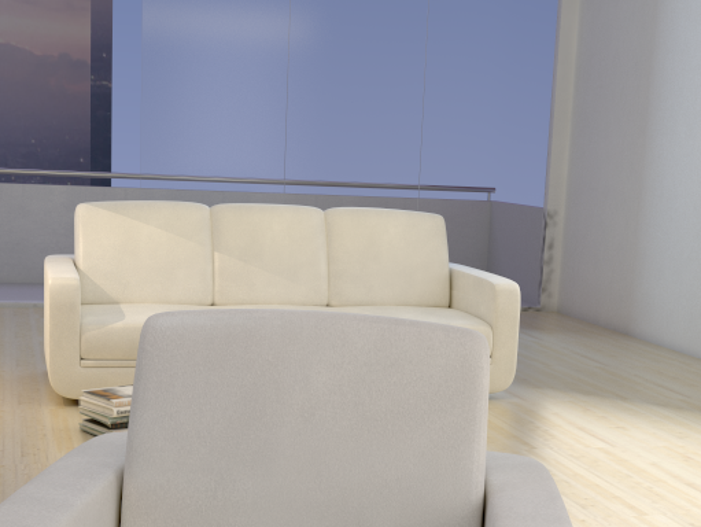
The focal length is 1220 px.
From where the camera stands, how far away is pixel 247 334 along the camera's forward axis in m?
2.15

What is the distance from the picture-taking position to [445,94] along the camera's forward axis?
8.87 m

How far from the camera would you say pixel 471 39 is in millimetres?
8877

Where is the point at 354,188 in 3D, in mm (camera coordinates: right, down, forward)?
(31, -528, 8757)

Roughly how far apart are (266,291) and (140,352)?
149 inches

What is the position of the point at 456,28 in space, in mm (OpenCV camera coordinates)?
(756, -1670, 8843)

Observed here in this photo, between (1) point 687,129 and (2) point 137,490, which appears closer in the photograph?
(2) point 137,490

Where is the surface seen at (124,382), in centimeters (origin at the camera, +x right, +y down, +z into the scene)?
(-98, 52, 528)

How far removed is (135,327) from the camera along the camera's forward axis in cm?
527

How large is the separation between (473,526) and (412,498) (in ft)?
0.38

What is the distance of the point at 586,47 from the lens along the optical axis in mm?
8895

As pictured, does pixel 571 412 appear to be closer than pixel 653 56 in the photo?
Yes

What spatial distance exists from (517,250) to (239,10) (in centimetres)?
267

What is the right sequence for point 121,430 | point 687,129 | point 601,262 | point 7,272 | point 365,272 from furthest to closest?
point 7,272, point 601,262, point 687,129, point 365,272, point 121,430

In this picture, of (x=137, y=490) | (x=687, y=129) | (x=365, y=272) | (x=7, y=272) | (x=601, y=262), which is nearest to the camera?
(x=137, y=490)

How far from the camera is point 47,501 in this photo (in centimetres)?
191

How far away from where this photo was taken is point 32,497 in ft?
6.33

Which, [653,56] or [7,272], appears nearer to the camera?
[653,56]

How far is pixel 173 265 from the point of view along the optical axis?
5853 mm

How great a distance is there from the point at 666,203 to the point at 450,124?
6.04ft

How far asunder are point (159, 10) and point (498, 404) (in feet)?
13.1

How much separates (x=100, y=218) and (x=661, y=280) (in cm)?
372

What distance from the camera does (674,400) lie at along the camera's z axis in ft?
19.5
